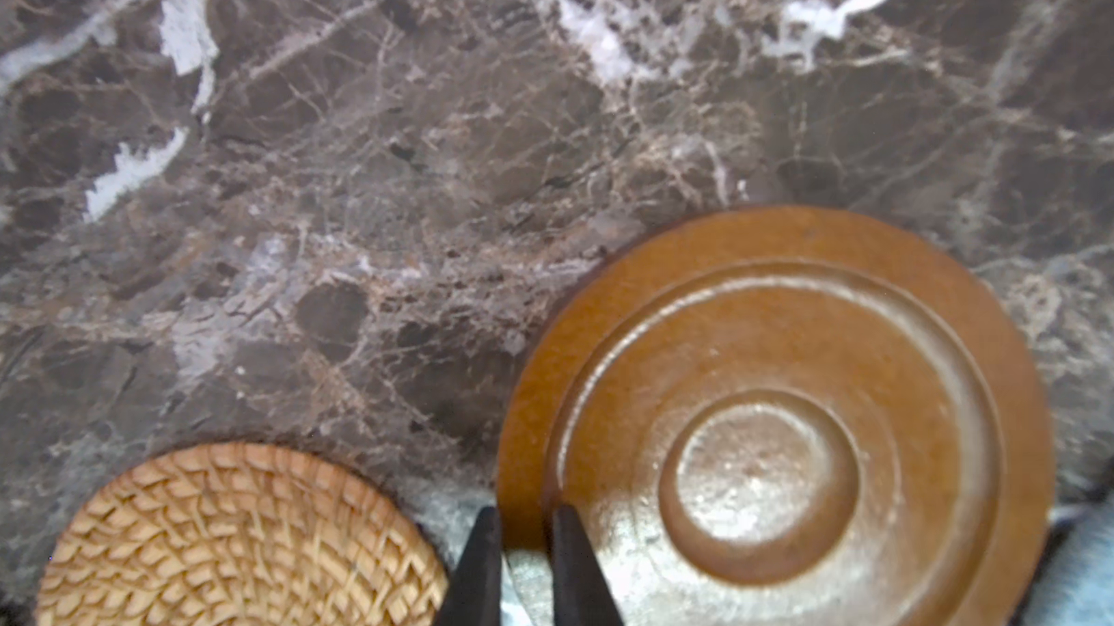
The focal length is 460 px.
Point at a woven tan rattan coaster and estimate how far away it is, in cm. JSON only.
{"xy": [238, 566], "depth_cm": 10.6}
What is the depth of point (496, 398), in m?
0.103
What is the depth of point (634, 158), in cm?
9.6
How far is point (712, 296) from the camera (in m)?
0.088
